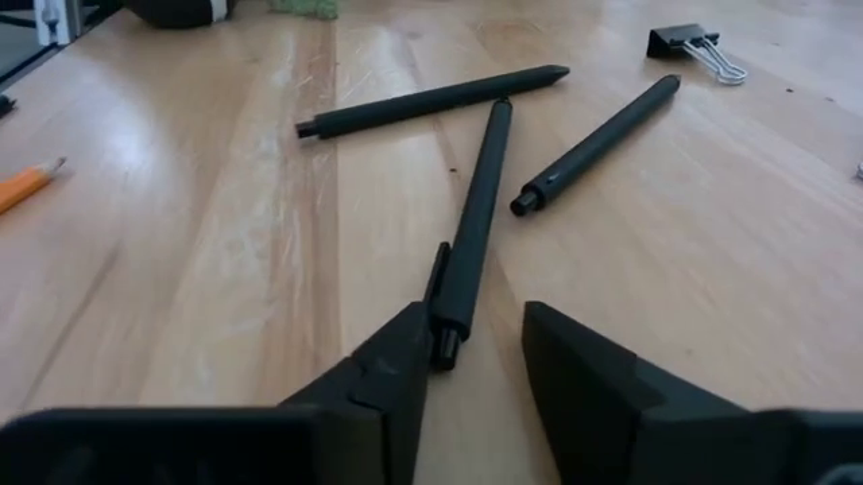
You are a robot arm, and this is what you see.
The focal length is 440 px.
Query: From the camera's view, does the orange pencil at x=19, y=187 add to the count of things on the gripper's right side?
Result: no
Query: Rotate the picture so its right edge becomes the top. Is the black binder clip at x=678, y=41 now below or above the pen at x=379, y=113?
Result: above
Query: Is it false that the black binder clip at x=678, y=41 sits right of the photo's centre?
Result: no
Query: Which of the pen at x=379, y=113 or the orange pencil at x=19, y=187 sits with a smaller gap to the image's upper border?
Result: the pen
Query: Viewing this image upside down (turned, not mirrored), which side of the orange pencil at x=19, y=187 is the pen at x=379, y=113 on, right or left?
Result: left
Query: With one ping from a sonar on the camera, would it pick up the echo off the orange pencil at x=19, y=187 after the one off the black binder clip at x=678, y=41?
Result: no
